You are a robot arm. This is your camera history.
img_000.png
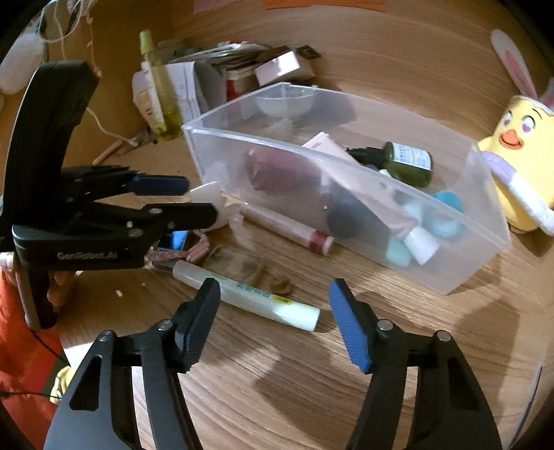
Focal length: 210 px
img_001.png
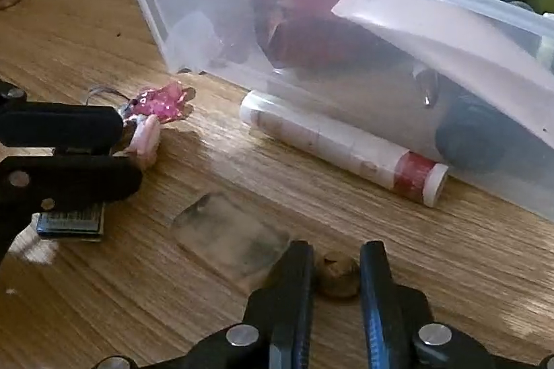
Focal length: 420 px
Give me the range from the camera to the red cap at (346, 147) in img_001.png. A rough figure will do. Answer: 0.14 m.
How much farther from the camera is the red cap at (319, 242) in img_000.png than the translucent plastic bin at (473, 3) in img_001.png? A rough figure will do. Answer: 0.06 m.
